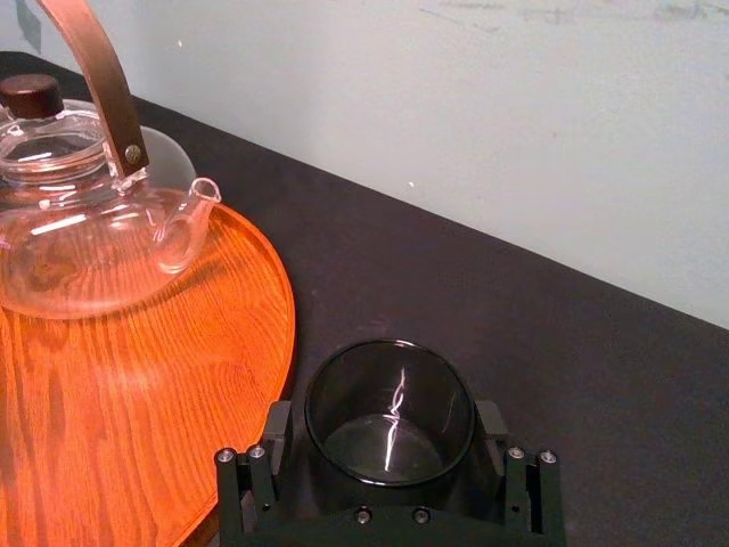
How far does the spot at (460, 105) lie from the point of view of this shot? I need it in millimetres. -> 327
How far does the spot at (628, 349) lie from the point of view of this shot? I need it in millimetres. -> 275
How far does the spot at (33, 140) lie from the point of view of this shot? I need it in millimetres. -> 241
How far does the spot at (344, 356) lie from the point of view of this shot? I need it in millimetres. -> 190
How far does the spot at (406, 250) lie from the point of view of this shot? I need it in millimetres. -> 341
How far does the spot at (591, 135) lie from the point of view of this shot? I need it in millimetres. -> 287
